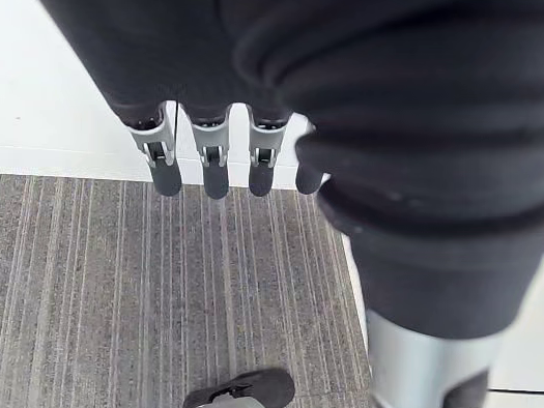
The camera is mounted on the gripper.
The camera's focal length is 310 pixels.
Of the spot at column 74, row 338 and the spot at column 178, row 248, the one farther from the camera is the spot at column 178, row 248.
Of the spot at column 179, row 327 and the spot at column 417, row 290, the one farther from the camera is the spot at column 179, row 327.
Of the spot at column 19, row 311 and the spot at column 105, row 226, the one farther from the camera is the spot at column 105, row 226.
From where the picture was taken, the spot at column 30, row 360 is about 0.49 metres away.
